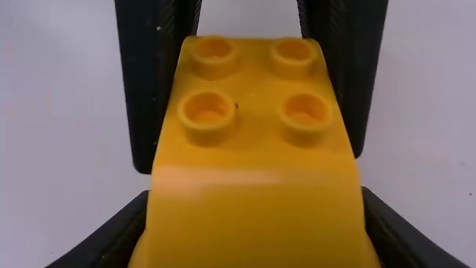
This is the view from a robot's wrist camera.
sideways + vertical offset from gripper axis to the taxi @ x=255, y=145 Right: 0.0 cm / up: 4.2 cm.
